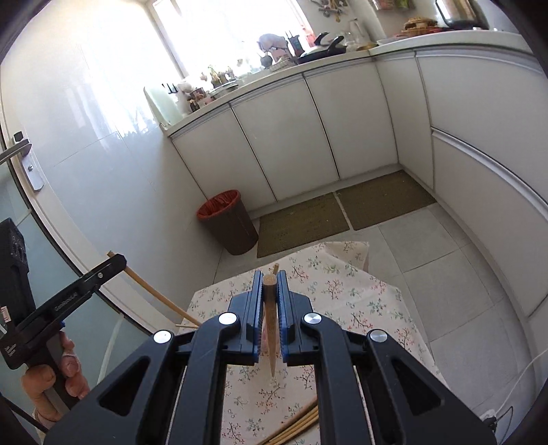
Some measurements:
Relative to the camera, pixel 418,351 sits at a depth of 27.4 cm.
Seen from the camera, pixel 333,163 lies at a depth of 113.0 cm.
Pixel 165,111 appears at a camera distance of 101.2 cm.
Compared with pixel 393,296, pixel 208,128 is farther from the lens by 62.4 cm.
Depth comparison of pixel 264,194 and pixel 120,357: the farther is pixel 264,194.
